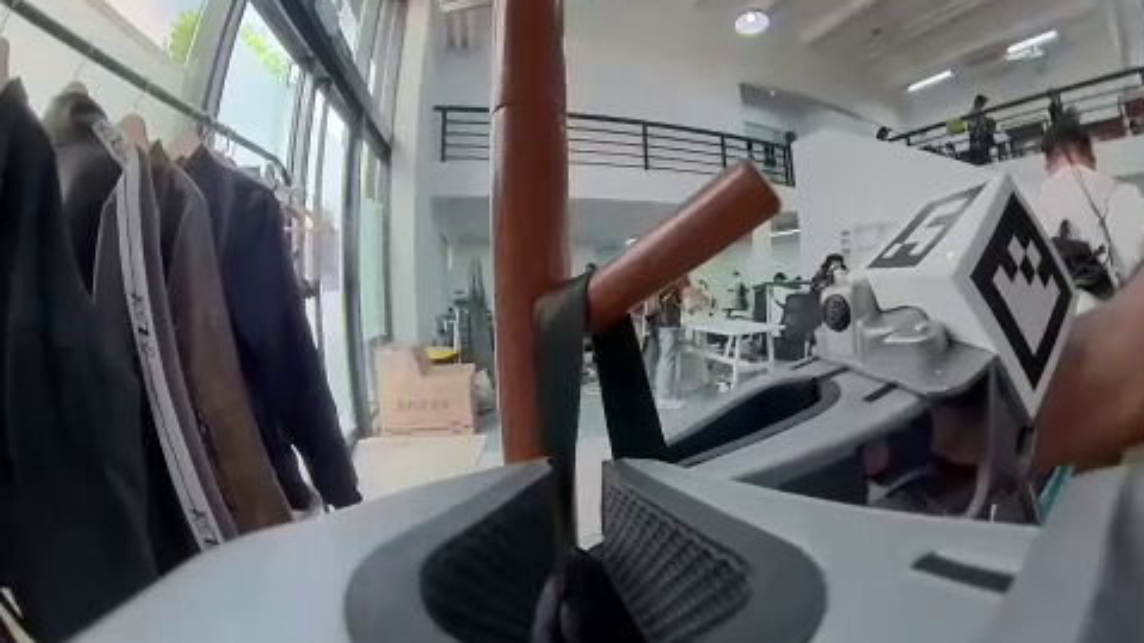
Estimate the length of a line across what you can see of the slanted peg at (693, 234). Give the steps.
Real size ≈ 6.6 cm
Edge pixels: (588, 313), (766, 180)
Apparent size = √((766 − 588)² + (313 − 180)²) = 222 px
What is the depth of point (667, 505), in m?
0.074
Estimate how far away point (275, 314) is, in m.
0.552
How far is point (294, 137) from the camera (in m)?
1.528
